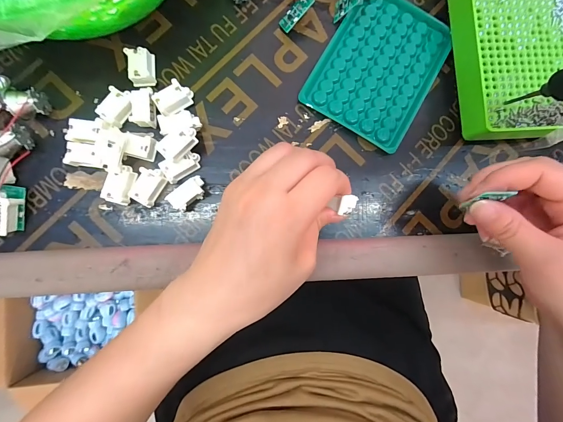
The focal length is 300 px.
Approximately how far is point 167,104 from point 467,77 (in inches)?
9.50

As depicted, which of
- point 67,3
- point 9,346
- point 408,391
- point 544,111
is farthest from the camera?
point 9,346

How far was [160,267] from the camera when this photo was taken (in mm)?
235

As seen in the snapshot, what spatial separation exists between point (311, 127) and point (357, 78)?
0.059 meters

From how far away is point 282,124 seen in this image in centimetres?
25.1

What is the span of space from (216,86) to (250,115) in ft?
0.119

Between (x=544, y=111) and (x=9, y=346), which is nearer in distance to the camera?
(x=544, y=111)

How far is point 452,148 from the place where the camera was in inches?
9.90

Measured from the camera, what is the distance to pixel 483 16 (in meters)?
0.246

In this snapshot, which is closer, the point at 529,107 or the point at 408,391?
the point at 529,107

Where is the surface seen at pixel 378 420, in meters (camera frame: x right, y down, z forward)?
(0.086, 0.183, 0.260)

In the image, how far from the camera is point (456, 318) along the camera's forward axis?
36.82 inches

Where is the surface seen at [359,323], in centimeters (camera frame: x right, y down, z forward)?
(8.7, 12.4, 32.6)

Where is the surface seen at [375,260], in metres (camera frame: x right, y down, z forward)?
(0.076, 0.039, 0.233)

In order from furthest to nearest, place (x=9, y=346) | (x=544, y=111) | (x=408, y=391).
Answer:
1. (x=9, y=346)
2. (x=408, y=391)
3. (x=544, y=111)

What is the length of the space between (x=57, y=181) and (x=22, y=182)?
2.4 centimetres

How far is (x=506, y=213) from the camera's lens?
6.71 inches

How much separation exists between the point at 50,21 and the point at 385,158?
0.235 m

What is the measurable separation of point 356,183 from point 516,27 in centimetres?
20.2

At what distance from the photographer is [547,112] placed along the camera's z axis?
0.770 feet

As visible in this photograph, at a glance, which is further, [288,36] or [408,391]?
[408,391]

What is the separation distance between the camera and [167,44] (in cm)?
25.3

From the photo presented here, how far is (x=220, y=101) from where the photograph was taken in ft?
0.820
